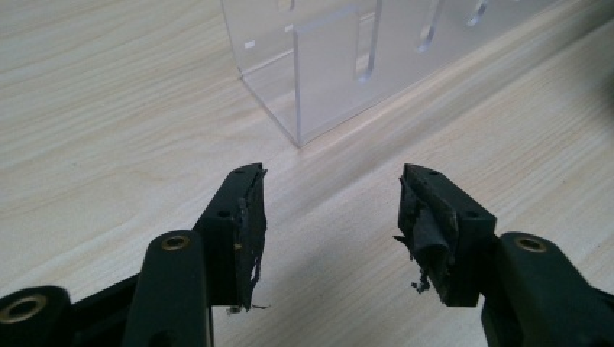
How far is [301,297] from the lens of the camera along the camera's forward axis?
135 mm

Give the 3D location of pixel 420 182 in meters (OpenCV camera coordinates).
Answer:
(0.033, 0.003, 0.091)

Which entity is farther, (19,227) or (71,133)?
(71,133)

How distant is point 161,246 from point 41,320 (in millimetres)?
22

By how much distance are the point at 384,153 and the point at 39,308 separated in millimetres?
152

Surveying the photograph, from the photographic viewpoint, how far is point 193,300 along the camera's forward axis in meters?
0.053

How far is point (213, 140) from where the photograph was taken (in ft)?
0.578

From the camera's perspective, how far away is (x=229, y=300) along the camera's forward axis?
76mm

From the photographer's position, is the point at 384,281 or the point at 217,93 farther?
the point at 217,93

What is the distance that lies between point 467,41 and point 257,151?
0.147 metres

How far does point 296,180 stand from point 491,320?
4.31 inches

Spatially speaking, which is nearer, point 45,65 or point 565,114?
point 565,114

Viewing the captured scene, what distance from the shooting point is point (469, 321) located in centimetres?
13.0

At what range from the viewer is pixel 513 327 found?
63 millimetres

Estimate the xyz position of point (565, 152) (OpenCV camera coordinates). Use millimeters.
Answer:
(143, -12, 173)

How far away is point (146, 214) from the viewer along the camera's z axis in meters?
0.154

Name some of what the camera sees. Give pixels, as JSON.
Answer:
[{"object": "clear acrylic rack", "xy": [341, 65]}]

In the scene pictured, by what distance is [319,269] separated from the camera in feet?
0.462
